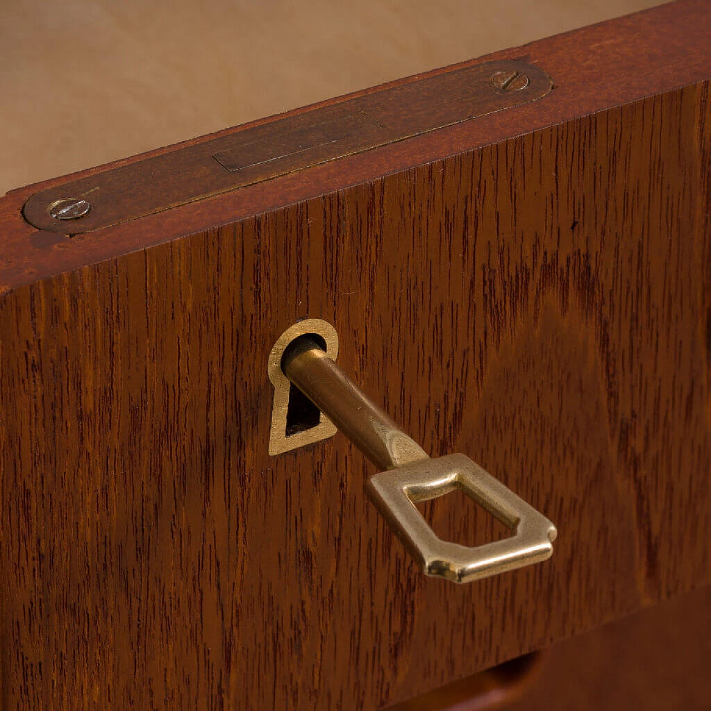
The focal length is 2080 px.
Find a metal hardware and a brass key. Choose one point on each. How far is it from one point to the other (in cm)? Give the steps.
Metal hardware: pixel (289, 144), depth ≈ 28.3 cm
Brass key: pixel (418, 479), depth ≈ 25.7 cm
Gap in the image plane ≈ 4.7 cm
Depth gap = 28.3 − 25.7 = 2.6 cm
Straight-line distance = √(gap in the image plane² + depth gap²) = √(4.7² + 2.6²) = 5.4 cm
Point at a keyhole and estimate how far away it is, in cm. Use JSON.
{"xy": [300, 401], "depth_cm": 29.3}
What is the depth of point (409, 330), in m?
0.295
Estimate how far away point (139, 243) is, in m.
0.264
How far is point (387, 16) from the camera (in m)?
0.333
